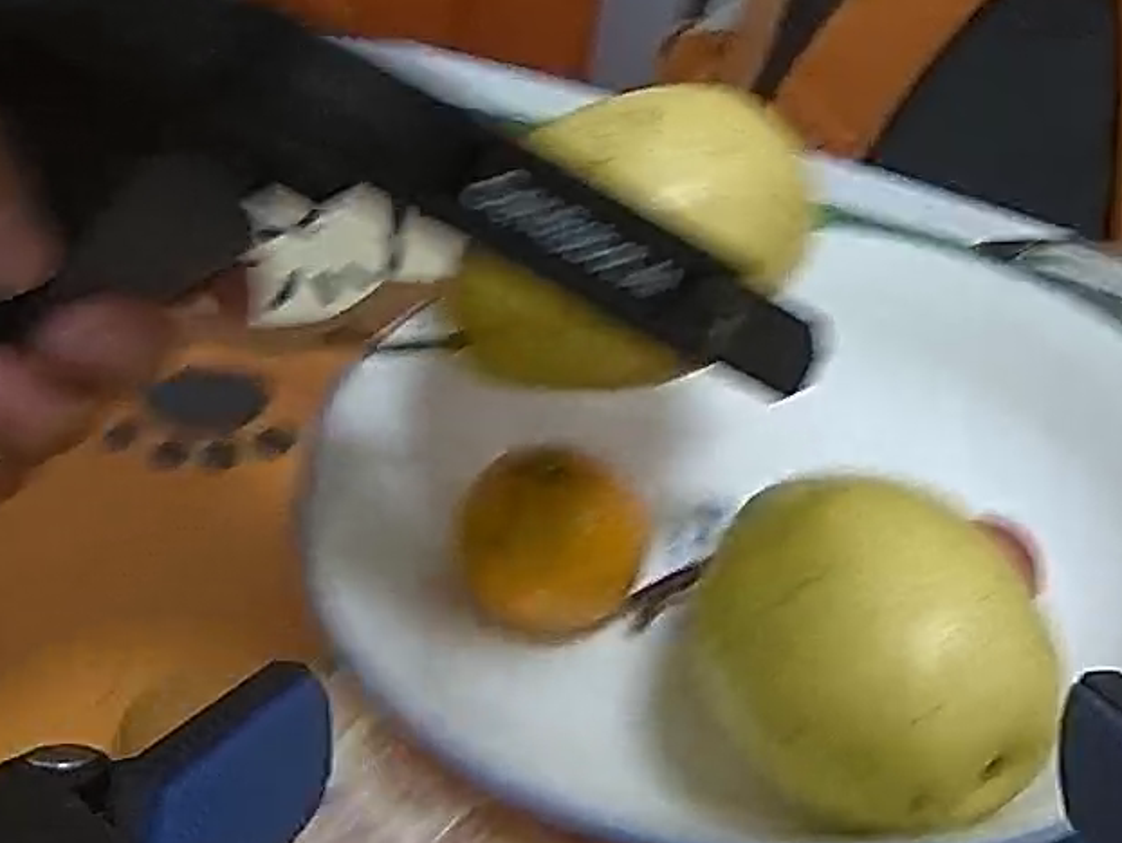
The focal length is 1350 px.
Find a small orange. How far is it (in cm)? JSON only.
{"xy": [556, 535], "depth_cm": 26.7}
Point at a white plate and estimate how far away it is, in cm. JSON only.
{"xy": [967, 379], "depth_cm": 33.9}
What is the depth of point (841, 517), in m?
0.225
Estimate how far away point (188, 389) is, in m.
0.360
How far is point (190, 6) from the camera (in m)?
0.163
